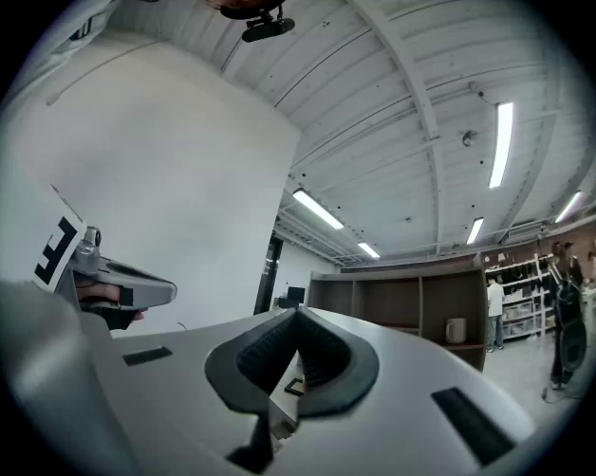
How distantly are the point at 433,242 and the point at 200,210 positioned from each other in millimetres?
4873

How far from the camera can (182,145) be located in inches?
24.28

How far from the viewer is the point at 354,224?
123.73 inches

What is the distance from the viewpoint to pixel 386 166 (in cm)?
165.9

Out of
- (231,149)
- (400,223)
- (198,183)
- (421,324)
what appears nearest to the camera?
(421,324)

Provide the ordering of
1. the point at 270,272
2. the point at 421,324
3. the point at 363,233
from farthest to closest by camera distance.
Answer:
the point at 270,272
the point at 363,233
the point at 421,324

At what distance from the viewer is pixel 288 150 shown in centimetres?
122.9

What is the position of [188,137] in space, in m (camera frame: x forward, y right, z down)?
(0.639, -0.670, -0.616)

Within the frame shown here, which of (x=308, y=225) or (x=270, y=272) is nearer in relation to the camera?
(x=308, y=225)

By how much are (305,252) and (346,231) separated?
1832mm

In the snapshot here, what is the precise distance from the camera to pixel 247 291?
0.771m

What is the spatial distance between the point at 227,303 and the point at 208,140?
0.998 metres

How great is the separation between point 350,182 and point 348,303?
1890 mm

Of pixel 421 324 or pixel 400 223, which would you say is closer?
pixel 421 324

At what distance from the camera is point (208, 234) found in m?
0.681

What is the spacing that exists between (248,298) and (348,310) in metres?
0.591

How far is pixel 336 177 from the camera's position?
206.5 cm

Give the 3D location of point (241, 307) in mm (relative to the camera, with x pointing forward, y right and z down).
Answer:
(728, -317, 391)

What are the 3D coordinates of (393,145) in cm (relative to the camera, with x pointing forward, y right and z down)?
(136.9, 115.8, -112.9)

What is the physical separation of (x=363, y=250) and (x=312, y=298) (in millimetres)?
4034

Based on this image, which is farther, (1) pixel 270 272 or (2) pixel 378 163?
(1) pixel 270 272

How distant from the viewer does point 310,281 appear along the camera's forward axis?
89.8 cm

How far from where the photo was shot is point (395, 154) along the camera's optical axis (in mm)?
1461
